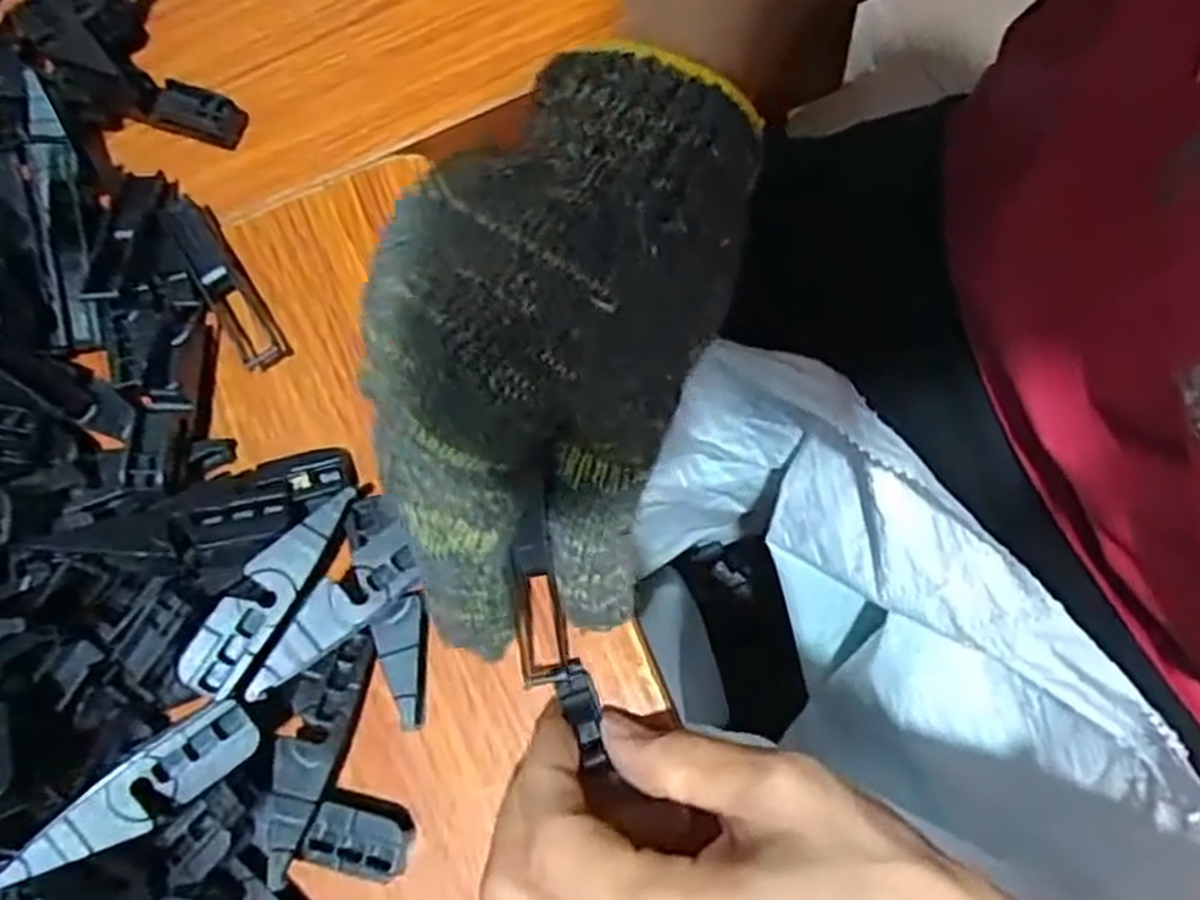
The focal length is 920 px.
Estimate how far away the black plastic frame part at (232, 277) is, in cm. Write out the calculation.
Edges: (172, 194), (273, 365)
Physical size ~ 6.5 cm
Apparent size = sqrt((273 - 172)**2 + (365 - 194)**2) = 199 px
Distance from the camera = focal length * physical size / apparent size = 920 * 6.5 / 199 = 30.1 cm
